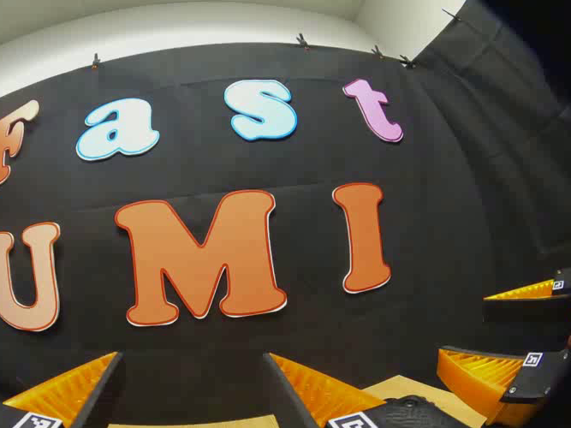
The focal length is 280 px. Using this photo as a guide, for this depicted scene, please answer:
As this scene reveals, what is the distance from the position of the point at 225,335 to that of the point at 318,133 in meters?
0.649

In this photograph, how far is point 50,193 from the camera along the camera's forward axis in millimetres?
480

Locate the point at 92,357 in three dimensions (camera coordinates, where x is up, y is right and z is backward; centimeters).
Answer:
(-39.2, -42.9, -44.3)

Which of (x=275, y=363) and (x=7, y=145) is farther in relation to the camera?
(x=7, y=145)

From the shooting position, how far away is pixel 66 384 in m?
0.063

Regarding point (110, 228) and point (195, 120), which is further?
point (195, 120)

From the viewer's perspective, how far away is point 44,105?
1.671 ft

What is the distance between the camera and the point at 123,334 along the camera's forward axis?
0.485m

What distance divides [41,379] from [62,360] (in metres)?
0.124

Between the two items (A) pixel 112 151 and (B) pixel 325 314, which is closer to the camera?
(A) pixel 112 151

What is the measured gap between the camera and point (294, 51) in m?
0.807

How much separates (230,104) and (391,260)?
0.660 meters

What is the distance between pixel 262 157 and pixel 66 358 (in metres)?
0.768

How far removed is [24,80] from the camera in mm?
537

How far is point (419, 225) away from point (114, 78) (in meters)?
1.054

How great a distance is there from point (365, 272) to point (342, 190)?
0.824 feet

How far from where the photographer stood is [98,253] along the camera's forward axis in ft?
1.635

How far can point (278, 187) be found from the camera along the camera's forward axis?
677mm

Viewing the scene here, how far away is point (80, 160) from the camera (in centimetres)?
52.1

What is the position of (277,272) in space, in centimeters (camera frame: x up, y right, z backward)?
(-15.6, -1.4, -63.9)

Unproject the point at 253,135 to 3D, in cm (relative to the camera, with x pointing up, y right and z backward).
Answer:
(23.0, -7.1, -68.4)
